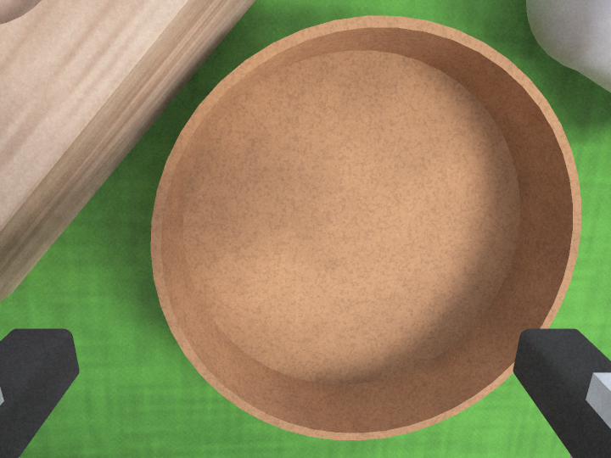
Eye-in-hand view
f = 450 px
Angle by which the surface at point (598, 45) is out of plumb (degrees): 24°
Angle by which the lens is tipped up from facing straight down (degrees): 15°
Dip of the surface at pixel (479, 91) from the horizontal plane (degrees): 84°
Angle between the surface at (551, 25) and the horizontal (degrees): 85°
